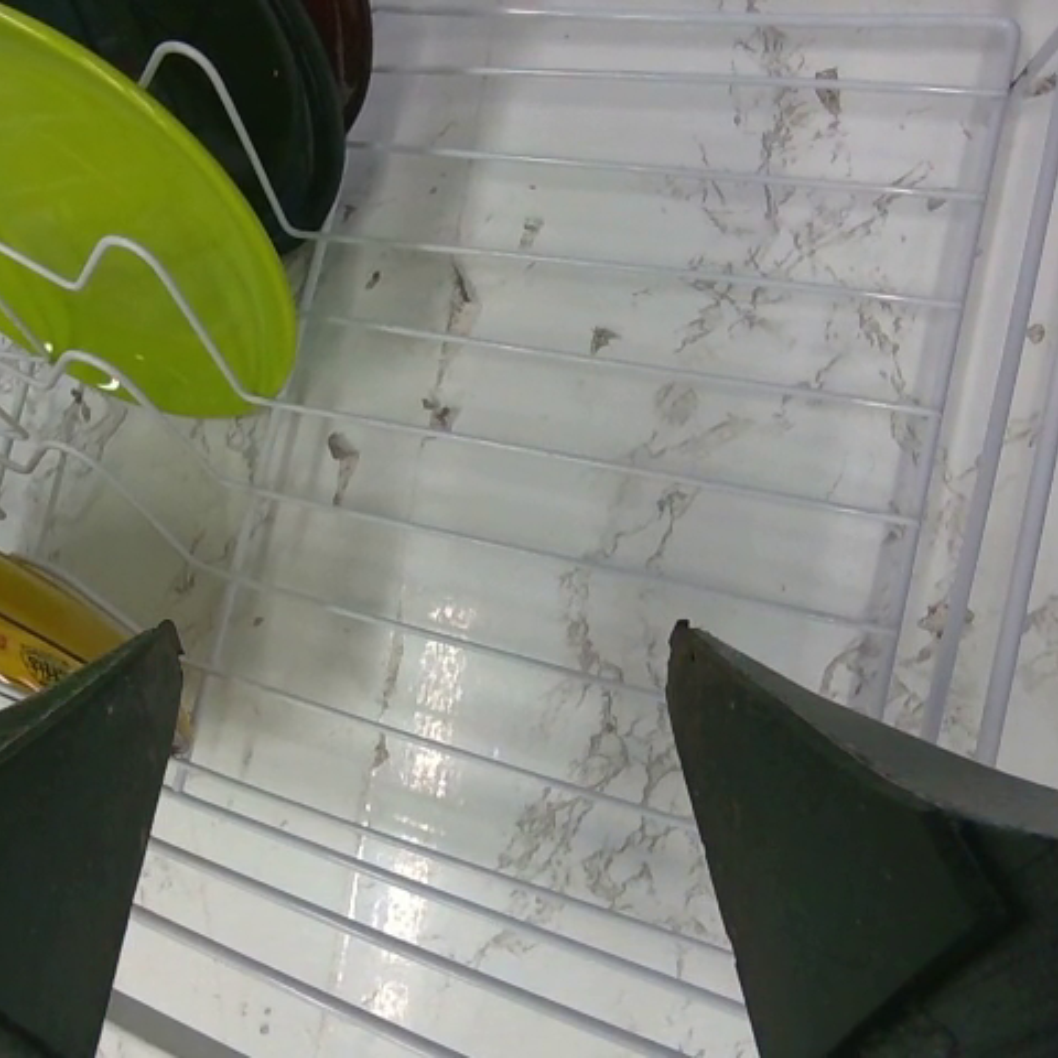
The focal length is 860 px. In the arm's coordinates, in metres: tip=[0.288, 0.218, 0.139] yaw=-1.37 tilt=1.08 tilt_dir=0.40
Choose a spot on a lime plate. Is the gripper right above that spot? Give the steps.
Lime plate: pixel (40, 199)
Going straight down, the gripper lands at: (561, 664)
Gap right in the image ≈ -0.128 m
Gap up in the image ≈ 0.131 m
Image right, in the arm's axes = (cos(yaw), sin(yaw)) = (cos(-1.37), sin(-1.37)) = (0.199, -0.980)
Image up, in the arm's axes = (-sin(yaw), cos(yaw)) = (0.980, 0.199)
Move = gap right · image right + gap up · image up = -0.128 · (0.199, -0.980) + 0.131 · (0.980, 0.199) = (0.103, 0.152) m
Goal = tip + move = (0.288, 0.218) + (0.103, 0.152) = (0.391, 0.370) m
Length of the move = √(0.103² + 0.152²) = 0.184 m
Lined up (within 0.02 m)? 0.184 ≥ 0.02, so no
